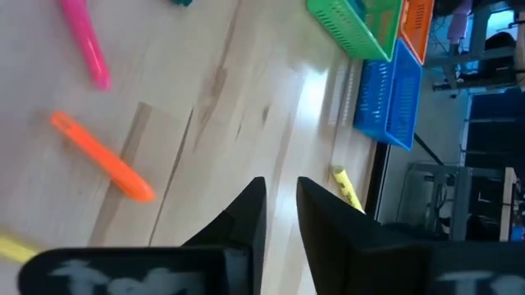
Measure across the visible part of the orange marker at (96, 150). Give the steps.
Real size ~ 8.7 cm
Endpoints: (55, 112), (150, 201)
Size in pixels = sqrt((150 - 55)**2 + (201 - 112)**2) = 130 px
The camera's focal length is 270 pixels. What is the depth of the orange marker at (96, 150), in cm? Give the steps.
Distance = focal length * real size / size in pixels = 270 * 8.7 / 130 = 18.1 cm
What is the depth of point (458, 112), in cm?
401.0
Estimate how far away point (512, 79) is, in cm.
271.5
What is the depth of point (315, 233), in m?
0.083
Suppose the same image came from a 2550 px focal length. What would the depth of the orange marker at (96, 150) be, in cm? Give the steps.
Distance = focal length * real size / size in pixels = 2550 * 8.7 / 130 = 170.7 cm
